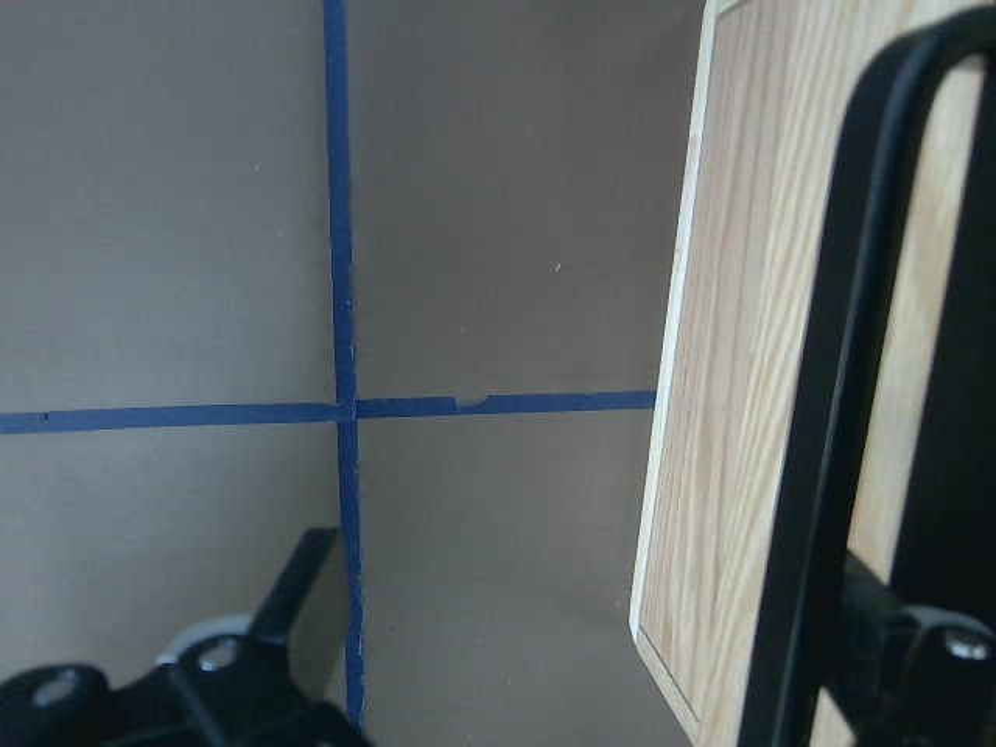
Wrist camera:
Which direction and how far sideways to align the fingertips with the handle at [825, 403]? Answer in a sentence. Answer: To be in line with the handle at [825, 403], the fingertips should slide 1.5 inches to the right.
